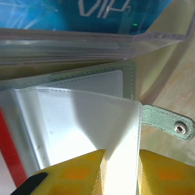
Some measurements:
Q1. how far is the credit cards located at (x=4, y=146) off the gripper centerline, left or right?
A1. left: 59 millimetres

